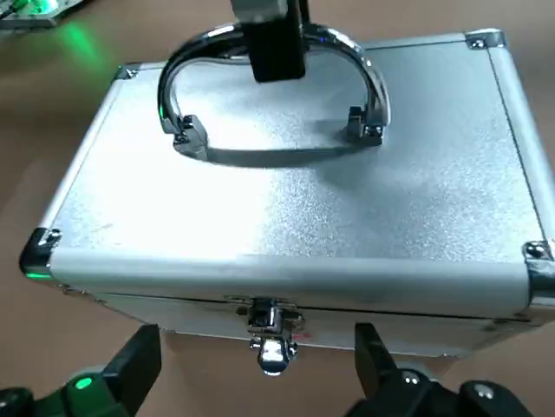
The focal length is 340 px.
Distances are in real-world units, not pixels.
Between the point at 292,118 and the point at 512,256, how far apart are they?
116 mm

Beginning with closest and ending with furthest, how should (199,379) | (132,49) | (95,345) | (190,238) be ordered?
(190,238), (199,379), (95,345), (132,49)

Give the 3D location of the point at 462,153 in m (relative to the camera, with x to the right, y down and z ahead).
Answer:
(0.082, -0.025, 0.148)

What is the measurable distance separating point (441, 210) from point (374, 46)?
112mm

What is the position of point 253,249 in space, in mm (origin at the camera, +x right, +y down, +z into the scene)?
(-11, 17, 146)

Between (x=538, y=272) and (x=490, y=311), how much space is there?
23mm

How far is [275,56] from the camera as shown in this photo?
125 mm

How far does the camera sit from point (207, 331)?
0.26 m

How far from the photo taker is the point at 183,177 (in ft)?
0.56

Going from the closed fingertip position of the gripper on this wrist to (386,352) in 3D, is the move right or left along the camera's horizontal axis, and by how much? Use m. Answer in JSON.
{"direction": "right", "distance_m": 0.045}

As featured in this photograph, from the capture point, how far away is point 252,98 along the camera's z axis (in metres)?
0.19

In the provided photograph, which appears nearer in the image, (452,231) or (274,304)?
(452,231)

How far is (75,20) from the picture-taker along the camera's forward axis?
63.2 centimetres

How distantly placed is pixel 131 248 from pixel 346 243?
9.8 centimetres

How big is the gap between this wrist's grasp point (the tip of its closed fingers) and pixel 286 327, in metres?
0.02

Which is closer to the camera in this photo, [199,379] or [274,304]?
[274,304]

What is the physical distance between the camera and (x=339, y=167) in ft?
0.52

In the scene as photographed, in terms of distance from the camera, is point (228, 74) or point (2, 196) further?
point (2, 196)

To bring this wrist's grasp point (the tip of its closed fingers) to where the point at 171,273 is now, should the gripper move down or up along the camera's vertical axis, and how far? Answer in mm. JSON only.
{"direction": "up", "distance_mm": 26}

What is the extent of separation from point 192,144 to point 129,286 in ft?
0.25

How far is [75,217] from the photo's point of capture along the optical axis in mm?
168

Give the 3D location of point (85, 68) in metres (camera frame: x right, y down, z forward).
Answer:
(-0.313, -0.230, 0.540)

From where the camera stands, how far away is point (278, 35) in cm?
11.8

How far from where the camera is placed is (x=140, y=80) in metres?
0.22

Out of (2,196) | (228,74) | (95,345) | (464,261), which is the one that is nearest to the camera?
(464,261)

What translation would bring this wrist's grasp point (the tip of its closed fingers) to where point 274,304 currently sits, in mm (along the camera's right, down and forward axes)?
(7, -11, -1)
